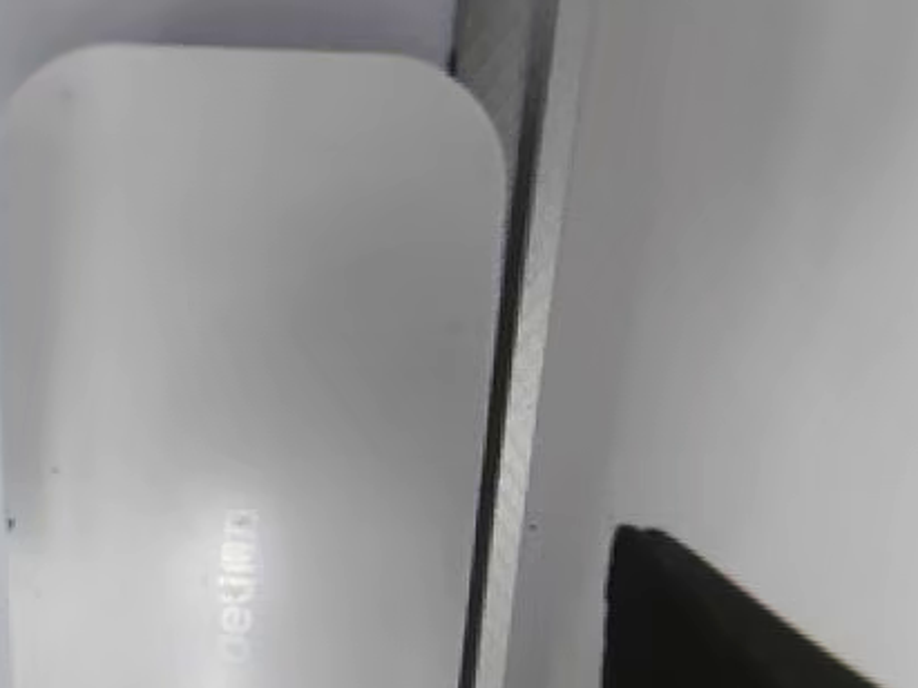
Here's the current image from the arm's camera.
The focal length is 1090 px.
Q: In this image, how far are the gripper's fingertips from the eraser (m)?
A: 0.027 m
